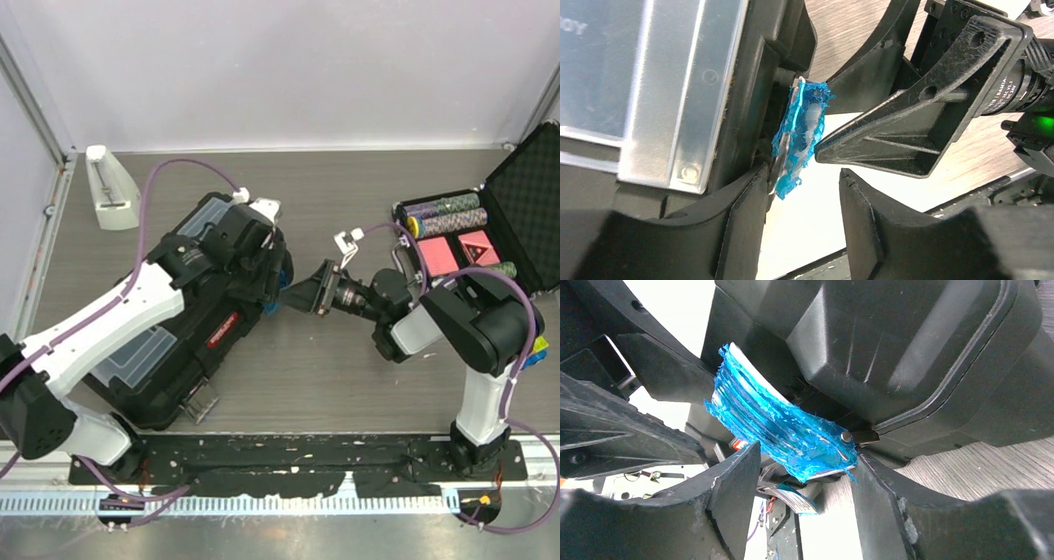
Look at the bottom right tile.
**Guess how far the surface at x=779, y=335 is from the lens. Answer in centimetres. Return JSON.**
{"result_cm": 11.4}

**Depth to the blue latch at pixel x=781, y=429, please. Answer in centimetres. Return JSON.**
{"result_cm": 13.3}

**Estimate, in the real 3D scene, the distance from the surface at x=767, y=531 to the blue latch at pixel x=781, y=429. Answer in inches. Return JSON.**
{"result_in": 16.2}

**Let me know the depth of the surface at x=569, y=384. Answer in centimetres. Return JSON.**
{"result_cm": 11.3}

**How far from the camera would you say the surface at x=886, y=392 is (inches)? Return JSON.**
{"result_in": 4.3}

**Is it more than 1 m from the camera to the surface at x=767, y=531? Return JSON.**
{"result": false}

